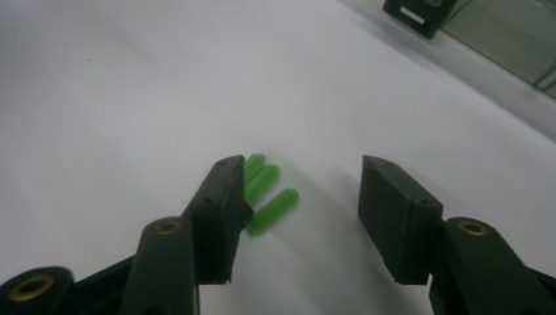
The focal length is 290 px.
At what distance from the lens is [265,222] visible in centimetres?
11.6

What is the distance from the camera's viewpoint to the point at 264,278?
0.110 meters

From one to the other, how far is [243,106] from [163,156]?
4.4cm

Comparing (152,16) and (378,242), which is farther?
(152,16)

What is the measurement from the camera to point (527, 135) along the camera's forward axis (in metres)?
0.114

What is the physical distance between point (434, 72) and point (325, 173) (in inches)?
2.69

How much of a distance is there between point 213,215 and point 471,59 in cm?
13.1

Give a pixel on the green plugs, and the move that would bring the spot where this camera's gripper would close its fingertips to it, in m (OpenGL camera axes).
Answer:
(274, 210), offset (-0.010, -0.013, -0.005)

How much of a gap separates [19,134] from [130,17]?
0.278 feet

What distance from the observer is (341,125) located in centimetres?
12.5

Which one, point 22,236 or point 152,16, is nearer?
point 22,236

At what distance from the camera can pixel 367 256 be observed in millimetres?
108

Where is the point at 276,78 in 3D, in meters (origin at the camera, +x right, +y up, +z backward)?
(-0.001, 0.039, -0.137)

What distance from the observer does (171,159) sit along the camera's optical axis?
130mm

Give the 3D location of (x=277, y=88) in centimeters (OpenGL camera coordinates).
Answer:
(0.0, 3.3, -13.5)

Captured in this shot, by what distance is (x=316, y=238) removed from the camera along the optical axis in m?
0.112

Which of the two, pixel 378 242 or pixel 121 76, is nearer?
pixel 378 242

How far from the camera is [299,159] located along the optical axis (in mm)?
123
